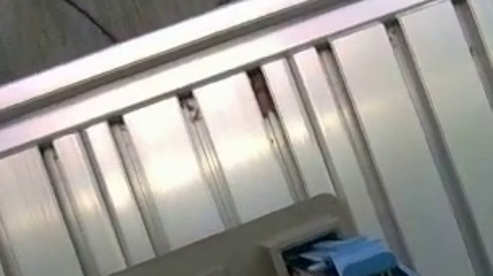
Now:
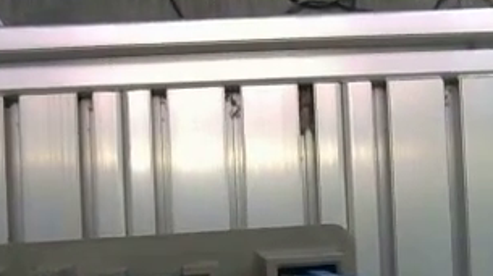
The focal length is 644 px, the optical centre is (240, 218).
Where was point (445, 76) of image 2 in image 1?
[383, 20]
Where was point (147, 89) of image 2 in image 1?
[104, 121]
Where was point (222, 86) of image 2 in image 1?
[174, 95]
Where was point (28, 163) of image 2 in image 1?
[12, 227]
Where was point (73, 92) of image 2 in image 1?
[34, 146]
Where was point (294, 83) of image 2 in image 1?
[242, 71]
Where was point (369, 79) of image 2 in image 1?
[312, 45]
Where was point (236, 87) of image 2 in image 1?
[188, 93]
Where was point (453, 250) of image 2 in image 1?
[443, 183]
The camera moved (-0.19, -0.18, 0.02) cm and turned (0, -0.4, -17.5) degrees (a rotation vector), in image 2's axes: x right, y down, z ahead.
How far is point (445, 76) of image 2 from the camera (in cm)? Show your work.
Same point in image 1: (383, 20)
Lens distortion: small
Corrected for the turn = (383, 20) rotated by (0, 0.4, 17.5) degrees = (441, 73)
Disparity in x = 441 − 445 = -4 px, too small to triangulate
Depth by eye ≈ 35.3 cm
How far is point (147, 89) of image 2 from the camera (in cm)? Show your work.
Same point in image 1: (104, 121)
Lens distortion: small
Corrected for the turn = (104, 121) rotated by (0, 0.4, 17.5) degrees = (144, 85)
Disparity in y = 85 − 89 = -4 px, too small to triangulate
Depth by eye ≈ 34.9 cm
